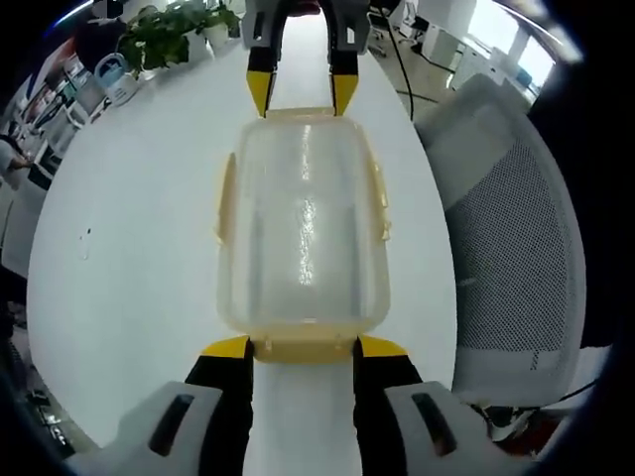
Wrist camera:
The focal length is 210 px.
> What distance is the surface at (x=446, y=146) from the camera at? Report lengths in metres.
0.265 metres
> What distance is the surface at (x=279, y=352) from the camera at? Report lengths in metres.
0.109 metres
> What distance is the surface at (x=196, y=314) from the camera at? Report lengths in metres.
0.200 metres
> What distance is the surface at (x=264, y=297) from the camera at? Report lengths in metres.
0.180 metres
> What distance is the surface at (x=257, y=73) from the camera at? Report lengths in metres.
0.131 metres
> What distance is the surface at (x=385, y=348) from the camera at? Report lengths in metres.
0.092 metres
